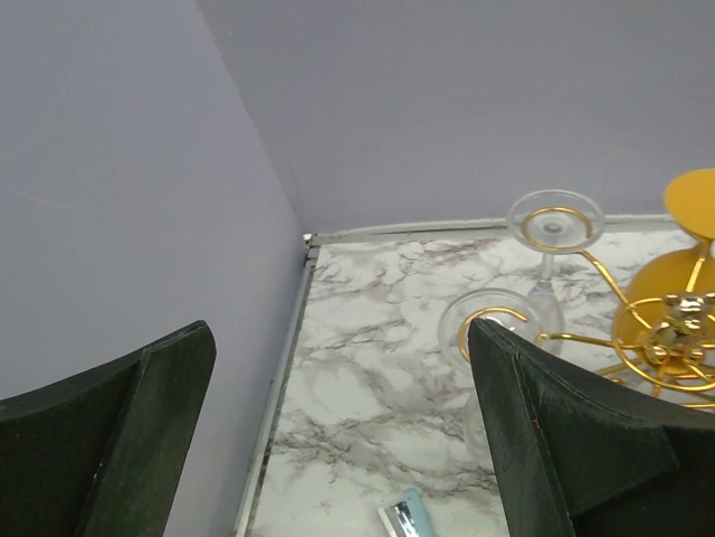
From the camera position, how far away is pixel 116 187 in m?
0.397

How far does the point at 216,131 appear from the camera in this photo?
0.565 m

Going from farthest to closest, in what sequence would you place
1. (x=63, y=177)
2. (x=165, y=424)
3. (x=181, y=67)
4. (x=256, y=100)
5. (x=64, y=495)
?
(x=256, y=100) → (x=181, y=67) → (x=63, y=177) → (x=165, y=424) → (x=64, y=495)

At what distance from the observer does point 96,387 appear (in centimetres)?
8.6

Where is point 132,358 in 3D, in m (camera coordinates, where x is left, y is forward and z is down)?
(0.055, 0.104, 0.020)

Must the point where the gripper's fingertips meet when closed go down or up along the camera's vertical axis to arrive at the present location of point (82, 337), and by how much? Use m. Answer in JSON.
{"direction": "down", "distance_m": 0.033}

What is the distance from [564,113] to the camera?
1.956 feet

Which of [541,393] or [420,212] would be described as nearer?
[541,393]

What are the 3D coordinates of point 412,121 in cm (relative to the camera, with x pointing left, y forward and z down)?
(-7.4, 63.6, -22.2)

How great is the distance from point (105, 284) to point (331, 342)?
1.149 feet

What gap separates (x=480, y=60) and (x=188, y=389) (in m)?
0.565

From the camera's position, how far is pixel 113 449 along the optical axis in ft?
0.288

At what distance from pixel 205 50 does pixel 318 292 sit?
385 millimetres

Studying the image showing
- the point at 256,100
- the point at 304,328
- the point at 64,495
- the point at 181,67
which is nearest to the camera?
the point at 64,495

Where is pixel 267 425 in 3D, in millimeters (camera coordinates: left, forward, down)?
(132, 612, 211)

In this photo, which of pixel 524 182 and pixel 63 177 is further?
pixel 524 182

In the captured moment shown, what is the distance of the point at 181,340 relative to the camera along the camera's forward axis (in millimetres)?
122

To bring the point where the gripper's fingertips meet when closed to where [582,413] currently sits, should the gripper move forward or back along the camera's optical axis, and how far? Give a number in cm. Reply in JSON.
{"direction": "back", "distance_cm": 7.4}

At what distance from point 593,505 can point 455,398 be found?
0.525 meters

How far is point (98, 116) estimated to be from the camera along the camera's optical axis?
381 mm

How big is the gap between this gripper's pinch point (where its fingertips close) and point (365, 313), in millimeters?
541

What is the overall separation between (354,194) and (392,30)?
279mm

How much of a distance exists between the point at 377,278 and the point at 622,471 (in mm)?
667

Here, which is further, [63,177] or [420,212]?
[420,212]

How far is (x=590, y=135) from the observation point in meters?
0.618

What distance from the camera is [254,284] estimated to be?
647 millimetres

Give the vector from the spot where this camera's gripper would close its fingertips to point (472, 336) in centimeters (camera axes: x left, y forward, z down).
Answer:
(-4.4, -0.2, 0.2)
